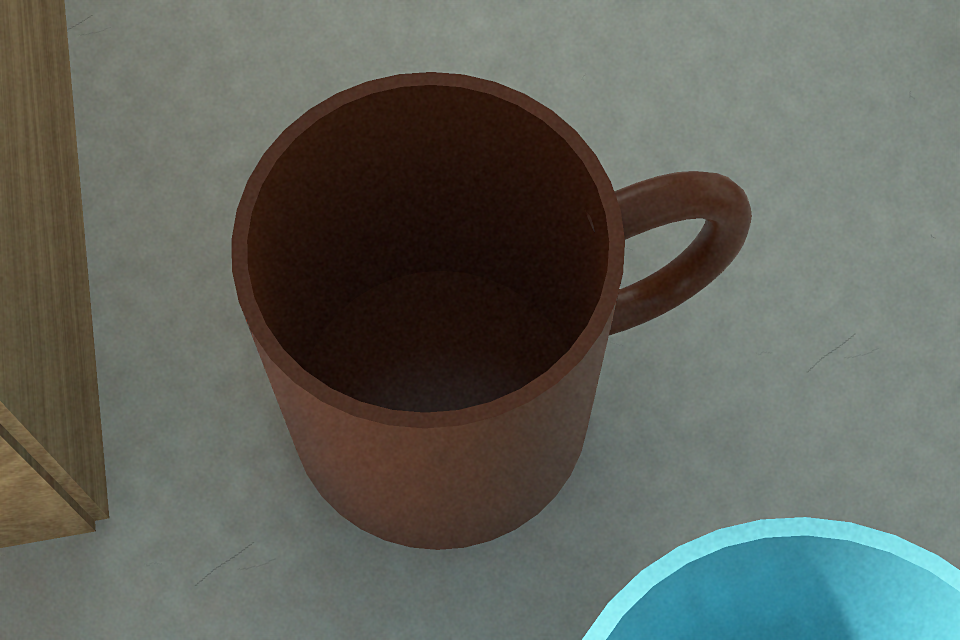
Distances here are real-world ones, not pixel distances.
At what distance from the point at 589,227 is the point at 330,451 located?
70 mm

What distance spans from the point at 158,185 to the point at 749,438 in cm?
16.8

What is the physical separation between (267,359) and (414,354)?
0.094 m

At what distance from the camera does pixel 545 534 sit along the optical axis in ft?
1.139

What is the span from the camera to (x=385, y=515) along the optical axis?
323 mm

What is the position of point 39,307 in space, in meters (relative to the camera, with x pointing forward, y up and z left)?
(0.313, 0.003, 0.096)

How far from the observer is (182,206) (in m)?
0.381

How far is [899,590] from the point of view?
23.9 cm

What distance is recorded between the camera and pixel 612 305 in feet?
0.880

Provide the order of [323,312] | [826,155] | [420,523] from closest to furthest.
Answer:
[420,523] → [323,312] → [826,155]

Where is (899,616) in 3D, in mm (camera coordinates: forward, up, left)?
(246, -51, -72)

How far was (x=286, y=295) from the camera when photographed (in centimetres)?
32.0

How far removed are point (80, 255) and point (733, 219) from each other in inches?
6.61

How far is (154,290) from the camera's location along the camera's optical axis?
371 millimetres

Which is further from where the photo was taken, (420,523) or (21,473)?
(420,523)

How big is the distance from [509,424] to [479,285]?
104 millimetres

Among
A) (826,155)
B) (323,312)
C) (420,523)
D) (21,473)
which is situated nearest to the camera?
(21,473)

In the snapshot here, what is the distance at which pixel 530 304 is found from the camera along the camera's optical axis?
36.6cm

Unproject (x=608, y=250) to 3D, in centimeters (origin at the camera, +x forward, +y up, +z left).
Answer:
(27.3, 1.3, -2.4)

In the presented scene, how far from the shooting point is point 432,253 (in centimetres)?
35.9

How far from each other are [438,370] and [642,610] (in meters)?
0.134

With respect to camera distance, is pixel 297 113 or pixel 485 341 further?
pixel 297 113
